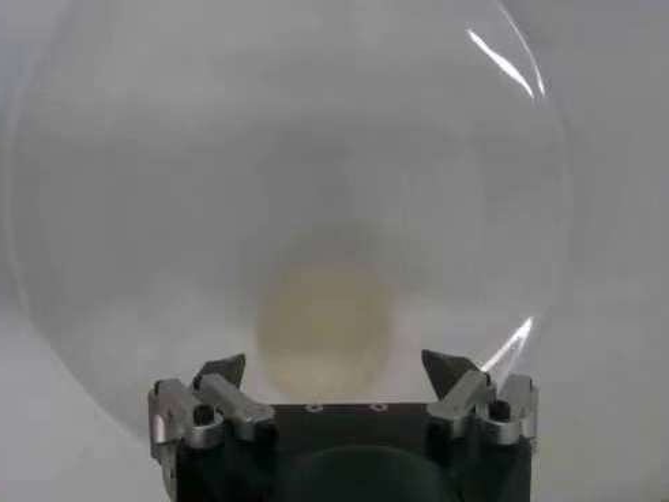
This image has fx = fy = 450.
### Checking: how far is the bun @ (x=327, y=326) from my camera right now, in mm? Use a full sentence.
The camera sees the bun @ (x=327, y=326) at a depth of 273 millimeters.

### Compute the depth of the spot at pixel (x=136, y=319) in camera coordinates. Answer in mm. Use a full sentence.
The camera sees the spot at pixel (x=136, y=319) at a depth of 240 millimeters.

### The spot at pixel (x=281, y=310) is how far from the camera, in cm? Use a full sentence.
In camera coordinates, the spot at pixel (x=281, y=310) has a depth of 26.5 centimeters.

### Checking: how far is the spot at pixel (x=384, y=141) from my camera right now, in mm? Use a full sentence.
Relative to the camera, the spot at pixel (x=384, y=141) sits at a depth of 271 millimeters.

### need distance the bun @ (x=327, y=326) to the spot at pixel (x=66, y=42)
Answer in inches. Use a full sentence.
The real-world distance between the bun @ (x=327, y=326) and the spot at pixel (x=66, y=42) is approximately 8.0 inches.

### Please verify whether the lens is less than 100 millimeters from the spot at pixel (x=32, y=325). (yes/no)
No

